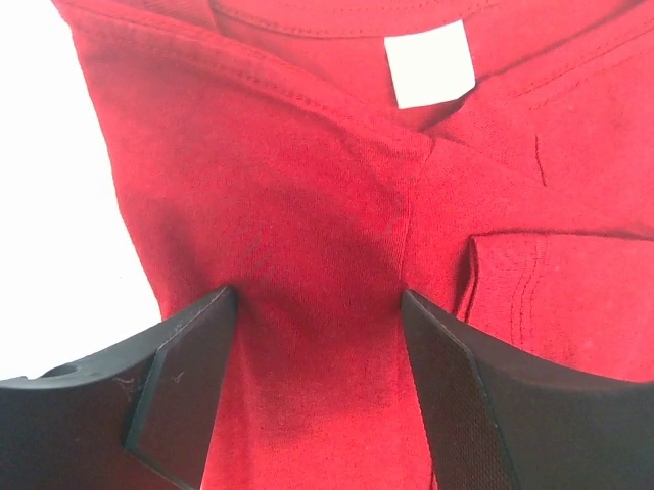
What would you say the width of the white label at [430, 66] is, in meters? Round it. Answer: It measures about 0.03 meters.
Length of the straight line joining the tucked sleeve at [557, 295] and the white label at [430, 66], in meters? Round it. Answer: About 0.10 meters apart.
